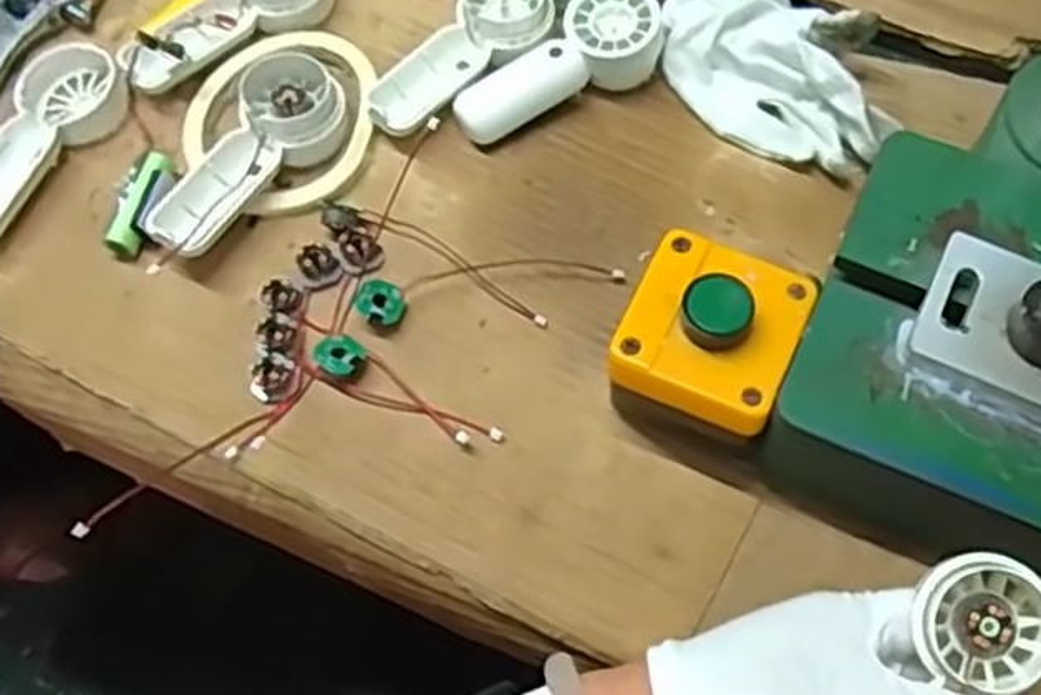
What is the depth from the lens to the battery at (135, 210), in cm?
47.2
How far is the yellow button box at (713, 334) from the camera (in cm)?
42.9
